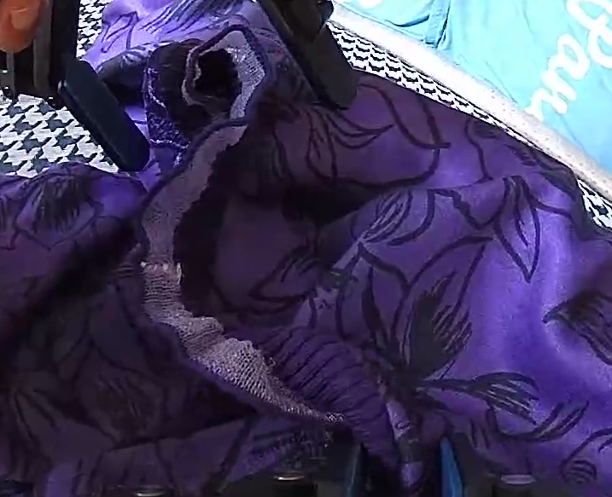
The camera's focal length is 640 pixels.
### Kindly provide the distance between the point at (370,283) and the point at (54,209). (Unit: millimeters) Reply in plain English.
Somewhere around 157 mm.

### Kindly provide the distance between the point at (67,320) and the point at (530,411). (Unit: millimeters) Reply in plain English.
Somewhere around 161 mm.

### Kindly provide the distance between the point at (607,31) and the point at (113,470). (Unit: millimeters) Reply in plain English.
Somewhere around 541 mm.

### How far off is the point at (370,283) from whoever took this picture (millimeters)? Reply in plain English.
The point at (370,283) sits about 207 mm away.

### For this image, determine the depth of the point at (54,209). (Unit: millimeters) Reply in plain English.
Looks like 277 mm.

### At what distance from the camera does the point at (607,31) appear (millimeters)? Reply in plain English.
That's 511 mm.

### Please compare the point at (355,159) and the point at (113,470) and say which is nearer to the camera. Reply in plain English.
The point at (113,470).

### Is the point at (67,320) further back in the scene than the point at (530,411)? Yes or no?
Yes.

